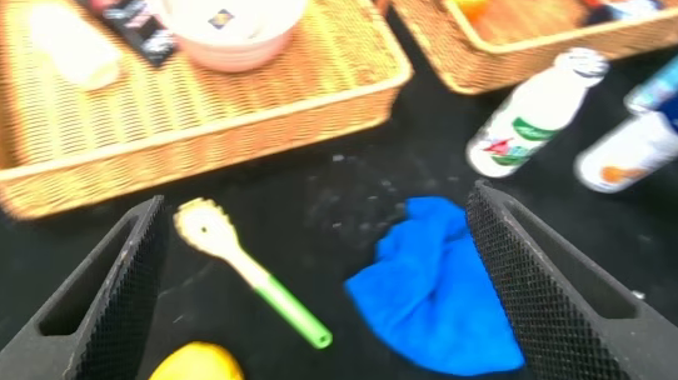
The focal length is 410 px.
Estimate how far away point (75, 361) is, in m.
0.069
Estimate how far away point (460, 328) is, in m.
0.316
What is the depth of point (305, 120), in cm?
38.9
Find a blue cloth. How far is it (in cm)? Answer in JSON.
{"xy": [424, 295], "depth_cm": 32.6}
